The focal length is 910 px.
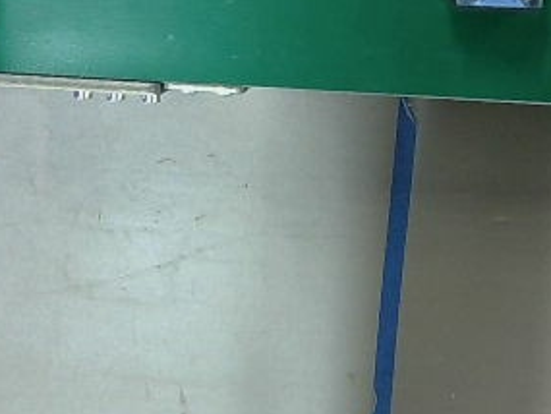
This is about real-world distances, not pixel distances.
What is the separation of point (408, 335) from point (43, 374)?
196mm

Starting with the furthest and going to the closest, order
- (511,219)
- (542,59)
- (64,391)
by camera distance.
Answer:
(64,391)
(511,219)
(542,59)

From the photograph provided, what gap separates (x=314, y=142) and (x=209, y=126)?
0.053m

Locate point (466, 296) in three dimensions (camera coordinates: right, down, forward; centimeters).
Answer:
(10.0, 4.7, 47.1)

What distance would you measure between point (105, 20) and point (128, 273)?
153mm

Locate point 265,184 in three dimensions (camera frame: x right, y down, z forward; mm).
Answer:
(-5, -11, 463)

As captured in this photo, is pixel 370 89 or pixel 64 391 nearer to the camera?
pixel 370 89

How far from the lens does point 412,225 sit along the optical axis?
462 millimetres

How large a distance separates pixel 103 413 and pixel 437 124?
23.8cm

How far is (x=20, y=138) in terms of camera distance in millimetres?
468

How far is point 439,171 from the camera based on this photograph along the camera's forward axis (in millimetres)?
453

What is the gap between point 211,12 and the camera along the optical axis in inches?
14.81

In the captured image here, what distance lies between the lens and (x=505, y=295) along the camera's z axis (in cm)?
46.9

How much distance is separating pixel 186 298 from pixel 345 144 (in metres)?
0.118

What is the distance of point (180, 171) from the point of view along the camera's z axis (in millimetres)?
465

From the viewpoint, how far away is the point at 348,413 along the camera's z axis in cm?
49.5

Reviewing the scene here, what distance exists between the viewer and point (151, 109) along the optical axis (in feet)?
1.501

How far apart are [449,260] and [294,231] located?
0.082 meters

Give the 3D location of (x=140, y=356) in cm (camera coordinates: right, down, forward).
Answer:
(-7.1, 7.9, 49.6)

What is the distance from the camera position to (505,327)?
474 millimetres

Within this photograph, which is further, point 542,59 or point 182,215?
point 182,215

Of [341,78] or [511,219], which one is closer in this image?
[341,78]

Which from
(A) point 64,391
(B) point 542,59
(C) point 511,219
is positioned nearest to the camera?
(B) point 542,59
